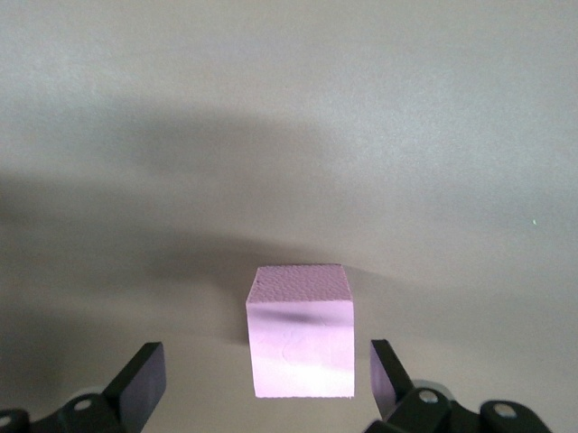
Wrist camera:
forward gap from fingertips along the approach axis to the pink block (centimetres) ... 3.0
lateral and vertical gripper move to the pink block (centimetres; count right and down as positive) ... [+1.6, -0.7]
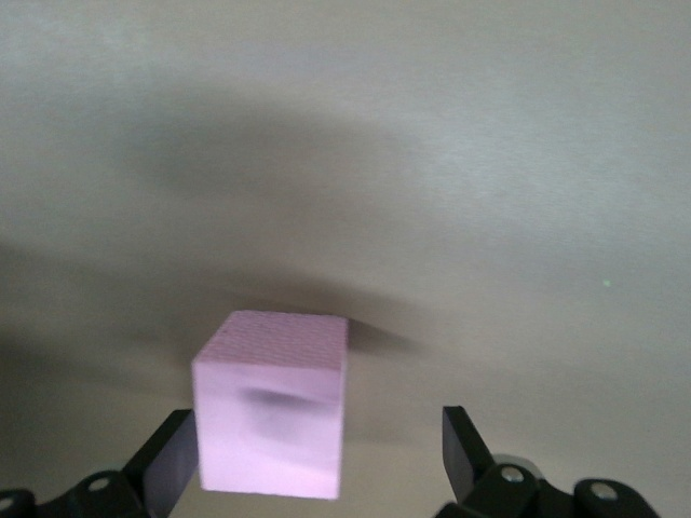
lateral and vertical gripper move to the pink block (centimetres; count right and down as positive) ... [-2.0, -1.5]
